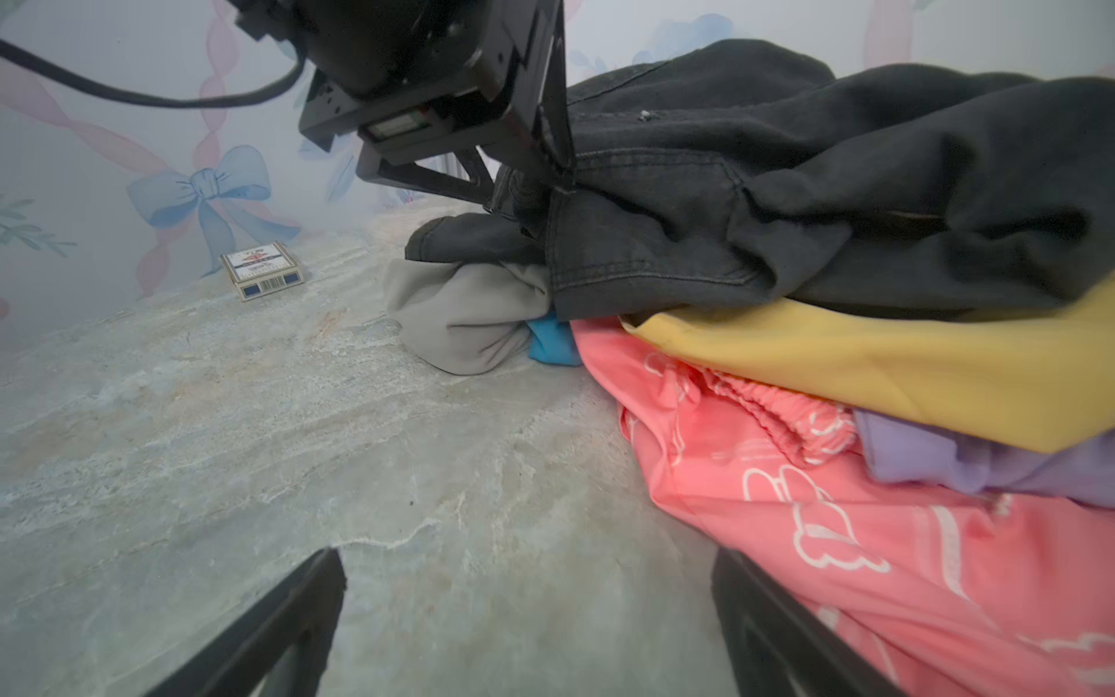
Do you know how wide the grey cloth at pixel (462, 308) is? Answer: 10.8 cm
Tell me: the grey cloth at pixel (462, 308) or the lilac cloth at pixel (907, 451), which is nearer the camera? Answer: the lilac cloth
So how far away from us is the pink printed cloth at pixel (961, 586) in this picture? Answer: 15.2 cm
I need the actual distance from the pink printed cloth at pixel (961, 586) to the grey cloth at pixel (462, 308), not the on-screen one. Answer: 27.5 cm
